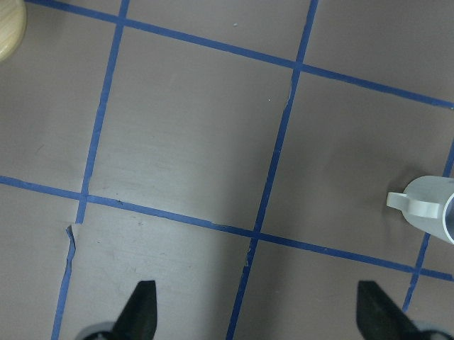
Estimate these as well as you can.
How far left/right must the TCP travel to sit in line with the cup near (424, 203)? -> 21.3 cm to the right
